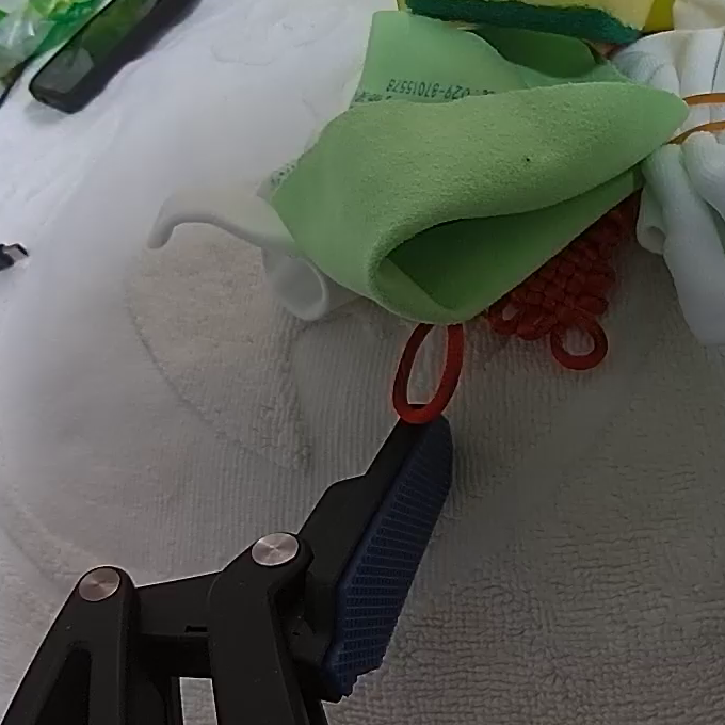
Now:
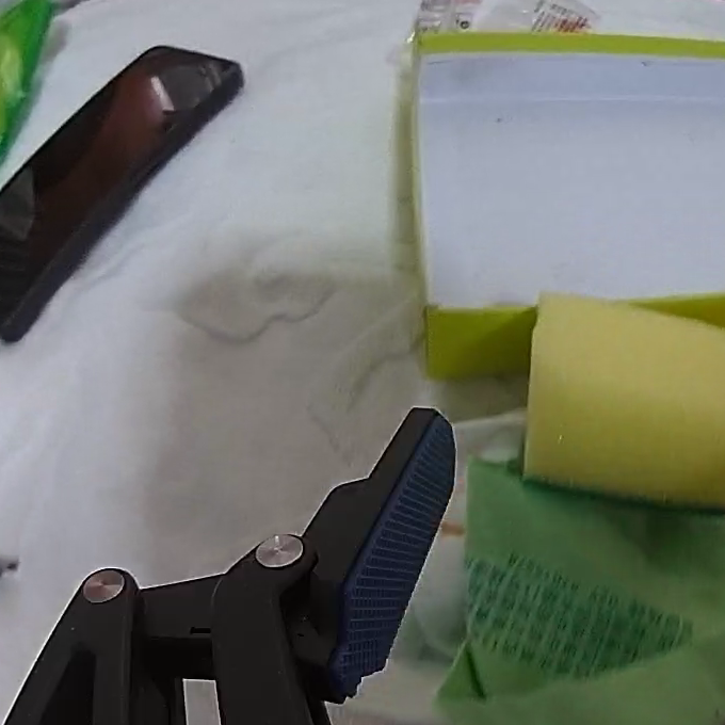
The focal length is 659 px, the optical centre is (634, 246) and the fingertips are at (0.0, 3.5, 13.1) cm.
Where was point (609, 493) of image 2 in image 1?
[485, 3]
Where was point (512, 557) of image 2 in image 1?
[391, 81]
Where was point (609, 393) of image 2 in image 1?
out of view
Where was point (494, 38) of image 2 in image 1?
out of view
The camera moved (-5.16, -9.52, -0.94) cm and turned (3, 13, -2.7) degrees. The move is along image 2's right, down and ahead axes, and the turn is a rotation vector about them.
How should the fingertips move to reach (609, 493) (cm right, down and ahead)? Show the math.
Same point in image 1: (485, 3)
Lens distortion: significant, but it mostly cancels in the depth
Without the rotation = (485, 3) rotated by (-3, -13, 2.7) degrees = (333, 13)
Shift in y = 13 − 493 = -480 px
Pixels from centre = 13 − 246 = -233 px
Depth = (focal length × move down − pixels from centre × move ahead) / shift = (659 × (-9.52) − (-233) × (-0.94)) / (-480) = (-6273.68 − 219.02) / (-480) = -6492.7 / (-480) = 13.5 cm
Right of the camera ≈ -0.5 cm
Down from the camera ≈ 5.3 cm
Offset = (right, down, depth) − fingertips = (-0.5, 5.3, 13.5) − (0.0, 3.5, 13.1) = (-0.5, 1.8, 0.4) cm
If I closed now, would that point be between the fingertips? no
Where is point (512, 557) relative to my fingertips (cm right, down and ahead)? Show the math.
Same point in image 1: (391, 81)
Lens distortion: too large to triangulate
Estimated depth ≈ 12.4 cm
Right of the camera ≈ -2.5 cm
Down from the camera ≈ 6.4 cm
Offset = (right, down, depth) − fingertips = (-2.5, 6.4, 12.4) − (0.0, 3.5, 13.1) = (-2.5, 2.9, -0.7) cm
If I closed now, would that point be between the fingertips? no
